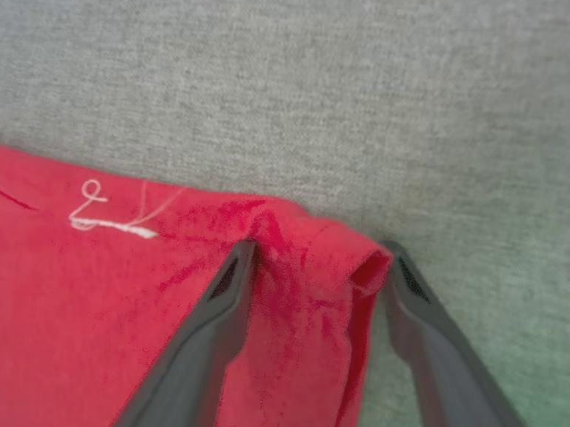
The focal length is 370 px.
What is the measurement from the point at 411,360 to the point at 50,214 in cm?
11.1

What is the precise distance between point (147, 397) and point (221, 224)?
0.155ft

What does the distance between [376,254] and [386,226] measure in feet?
0.03

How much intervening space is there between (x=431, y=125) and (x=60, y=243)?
112 millimetres

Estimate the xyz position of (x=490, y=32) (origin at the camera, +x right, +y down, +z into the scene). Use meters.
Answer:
(0.050, -0.045, 0.087)

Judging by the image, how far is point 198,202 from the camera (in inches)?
3.99

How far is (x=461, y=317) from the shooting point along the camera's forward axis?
0.08m

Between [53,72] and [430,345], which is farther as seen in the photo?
[53,72]

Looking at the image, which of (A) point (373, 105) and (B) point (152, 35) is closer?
(A) point (373, 105)

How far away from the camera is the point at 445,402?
61 millimetres

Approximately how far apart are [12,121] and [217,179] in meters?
0.08

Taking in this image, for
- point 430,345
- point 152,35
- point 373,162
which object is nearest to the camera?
point 430,345

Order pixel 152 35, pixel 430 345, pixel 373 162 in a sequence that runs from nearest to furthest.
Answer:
1. pixel 430 345
2. pixel 373 162
3. pixel 152 35

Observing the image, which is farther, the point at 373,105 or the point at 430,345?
the point at 373,105

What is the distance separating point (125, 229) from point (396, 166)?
7.8 cm

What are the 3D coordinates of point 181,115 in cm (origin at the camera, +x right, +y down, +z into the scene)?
(-3.0, -2.8, 10.8)

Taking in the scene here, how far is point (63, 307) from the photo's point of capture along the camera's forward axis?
114 mm

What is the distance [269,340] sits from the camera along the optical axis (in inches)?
3.75

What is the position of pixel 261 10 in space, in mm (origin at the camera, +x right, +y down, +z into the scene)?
(-6, -57, 104)

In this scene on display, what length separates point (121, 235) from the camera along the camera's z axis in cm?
10.8

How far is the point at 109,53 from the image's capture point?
0.12 meters

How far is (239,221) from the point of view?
0.325ft

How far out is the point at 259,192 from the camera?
3.92 inches
